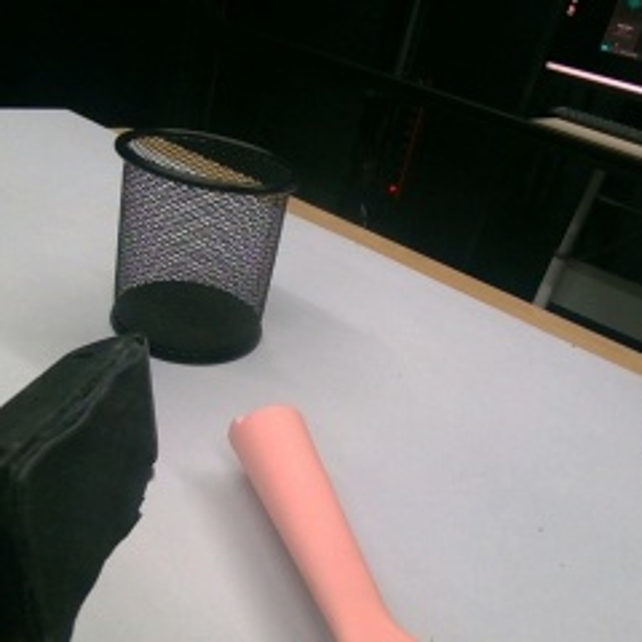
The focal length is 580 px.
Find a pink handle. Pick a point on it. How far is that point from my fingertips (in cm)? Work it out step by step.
Where the fingertips would meet: pixel (395, 354), depth ≈ 11.2 cm
Pink handle: pixel (268, 437), depth ≈ 21.3 cm
Ahead = object depth - fingertip depth = 21.3 - 11.2 = 10.1 cm
Right of the fingertips ≈ -3.8 cm
Down from the fingertips ≈ 3.6 cm
Distance = √(ahead² + right² + down²) = √(10.1² + (-3.8)² + 3.6²) = 11.4 cm
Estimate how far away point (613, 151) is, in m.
1.088
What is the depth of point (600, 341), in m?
0.518
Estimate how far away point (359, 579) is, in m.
0.182
